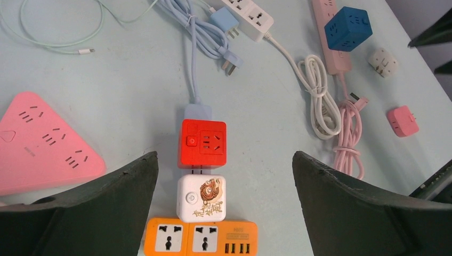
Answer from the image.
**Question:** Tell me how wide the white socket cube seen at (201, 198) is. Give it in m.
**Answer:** approximately 0.059 metres

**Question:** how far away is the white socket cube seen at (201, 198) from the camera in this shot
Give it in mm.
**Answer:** approximately 279 millimetres

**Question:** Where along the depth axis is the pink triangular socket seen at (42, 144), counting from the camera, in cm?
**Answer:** approximately 29.1 centimetres

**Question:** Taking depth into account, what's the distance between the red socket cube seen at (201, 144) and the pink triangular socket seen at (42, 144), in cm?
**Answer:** approximately 20.4 centimetres

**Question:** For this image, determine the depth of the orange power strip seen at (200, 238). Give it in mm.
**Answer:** approximately 317 millimetres

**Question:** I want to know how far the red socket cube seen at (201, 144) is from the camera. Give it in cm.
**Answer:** approximately 29.5 centimetres

